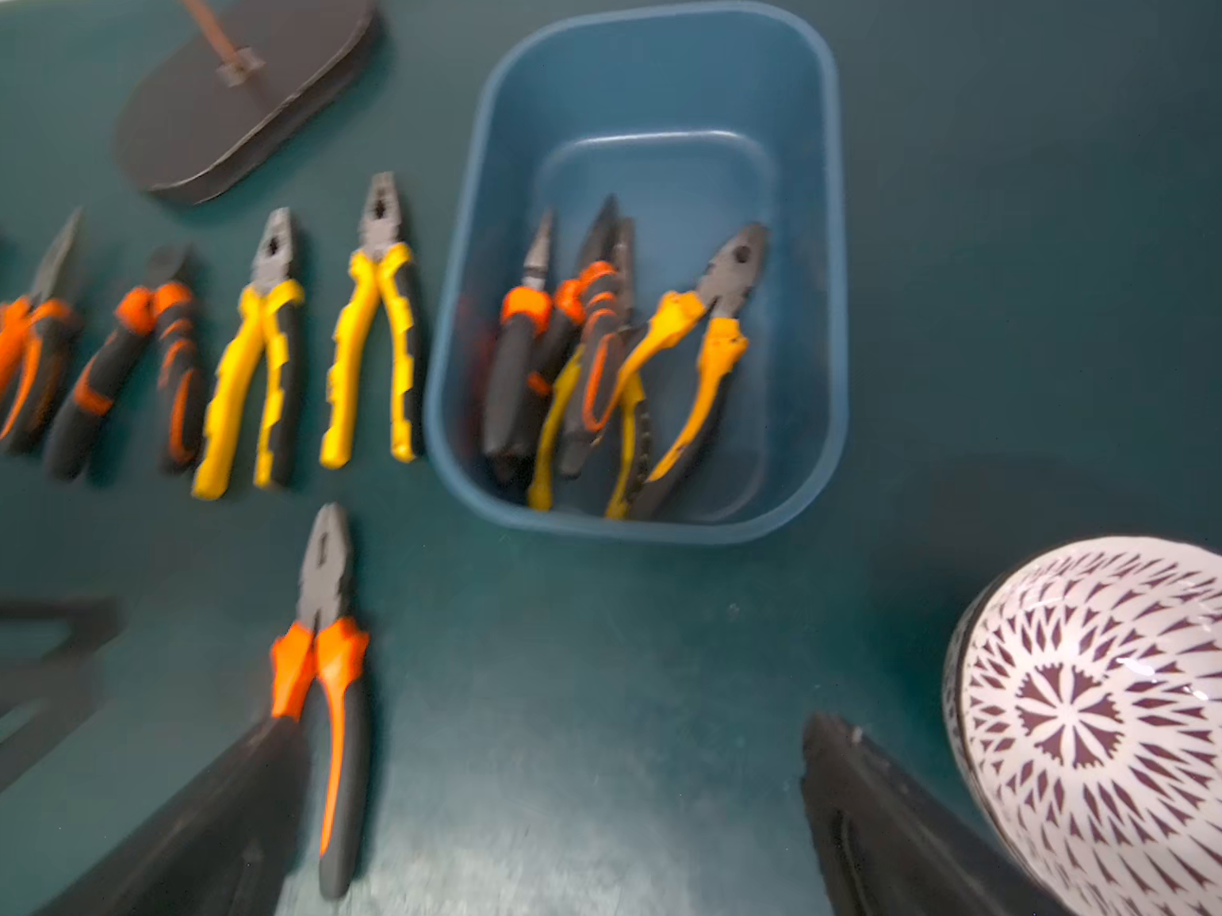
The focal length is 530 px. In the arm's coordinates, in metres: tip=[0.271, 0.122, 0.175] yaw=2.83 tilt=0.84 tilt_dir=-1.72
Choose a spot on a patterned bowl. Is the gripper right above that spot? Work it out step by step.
Patterned bowl: at (1121, 727)
Where the gripper would land: (601, 706)
Error right in the image ≈ 0.182 m
Error up in the image ≈ -0.002 m
Image right, in the arm's axes = (cos(yaw), sin(yaw)) = (cos(2.83), sin(2.83)) = (-0.952, 0.307)
Image up, in the arm's axes = (-sin(yaw), cos(yaw)) = (-0.307, -0.952)
Move = error right * image right + error up * image up = 0.182 * (-0.952, 0.307) + (-0.002) * (-0.307, -0.952) = (-0.173, 0.058) m
Goal = tip + move = (0.271, 0.122) + (-0.173, 0.058) = (0.098, 0.180) m
Distance to move = sqrt((-0.173)^2 + 0.058^2) = 0.182 m
Lined up (within 0.02 m)? 0.182 >= 0.02, so no
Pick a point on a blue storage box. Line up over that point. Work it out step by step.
Blue storage box: at (668, 109)
Where the gripper would land: (601, 706)
Error right in the image ≈ 0.052 m
Error up in the image ≈ 0.306 m
Image right, in the arm's axes = (cos(yaw), sin(yaw)) = (cos(2.83), sin(2.83)) = (-0.952, 0.307)
Image up, in the arm's axes = (-sin(yaw), cos(yaw)) = (-0.307, -0.952)
Move = error right * image right + error up * image up = 0.052 * (-0.952, 0.307) + 0.306 * (-0.307, -0.952) = (-0.143, -0.275) m
Goal = tip + move = (0.271, 0.122) + (-0.143, -0.275) = (0.128, -0.153) m
Distance to move = sqrt((-0.143)^2 + (-0.275)^2) = 0.310 m
Lined up already (within 0.02 m)? 0.310 >= 0.02, so no
